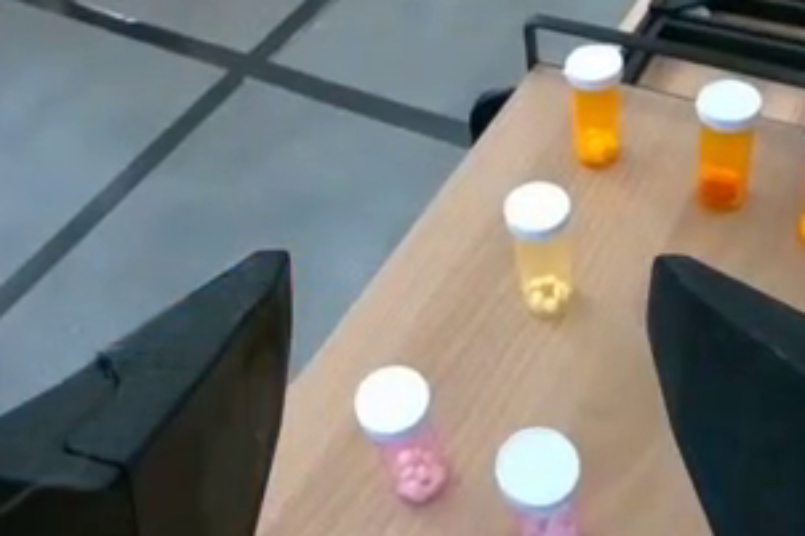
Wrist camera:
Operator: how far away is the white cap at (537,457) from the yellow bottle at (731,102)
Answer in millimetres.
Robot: 185 mm
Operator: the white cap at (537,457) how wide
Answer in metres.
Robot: 0.026 m
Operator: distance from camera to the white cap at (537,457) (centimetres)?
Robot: 27.6 cm
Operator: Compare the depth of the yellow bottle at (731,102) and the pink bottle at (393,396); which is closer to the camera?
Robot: the pink bottle
